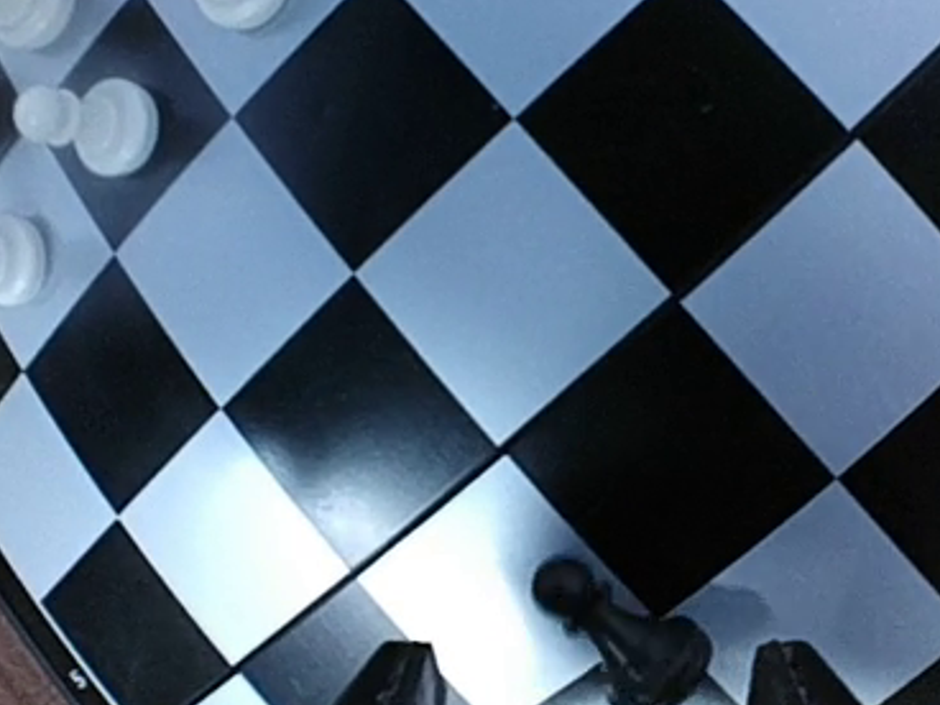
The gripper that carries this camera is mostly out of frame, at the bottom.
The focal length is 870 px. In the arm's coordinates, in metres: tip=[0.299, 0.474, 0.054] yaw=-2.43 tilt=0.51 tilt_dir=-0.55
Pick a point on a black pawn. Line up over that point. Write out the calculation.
Black pawn: at (655, 660)
Going straight down, the gripper lands at: (614, 639)
Error right in the picture ≈ 0.006 m
Error up in the picture ≈ -0.002 m
Picture right, in the arm's axes = (cos(yaw), sin(yaw)) = (cos(-2.43), sin(-2.43)) = (-0.757, -0.653)
Picture up, in the arm's axes = (-sin(yaw), cos(yaw)) = (0.653, -0.757)
Move = error right × picture right + error up × picture up = 0.006 × (-0.757, -0.653) + (-0.002) × (0.653, -0.757) = (-0.006, -0.002) m
Target = tip + move = (0.299, 0.474) + (-0.006, -0.002) = (0.293, 0.472) m
Length of the move = √((-0.006)² + (-0.002)²) = 0.006 m
Lined up already (within 0.02 m)? 0.006 < 0.02, so yes
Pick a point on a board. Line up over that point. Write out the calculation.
Board: at (803, 182)
Going straight down, the gripper lands at: (614, 639)
Error right in the picture ≈ 0.026 m
Error up in the picture ≈ 0.061 m
Picture right, in the arm's axes = (cos(yaw), sin(yaw)) = (cos(-2.43), sin(-2.43)) = (-0.757, -0.653)
Picture up, in the arm's axes = (-sin(yaw), cos(yaw)) = (0.653, -0.757)
Move = error right × picture right + error up × picture up = 0.026 × (-0.757, -0.653) + 0.061 × (0.653, -0.757) = (0.020, -0.063) m
Target = tip + move = (0.299, 0.474) + (0.020, -0.063) = (0.319, 0.411) m
Length of the move = √(0.020² + (-0.063)²) = 0.066 m
Lined up already (within 0.02 m)? 0.066 ≥ 0.02, so no
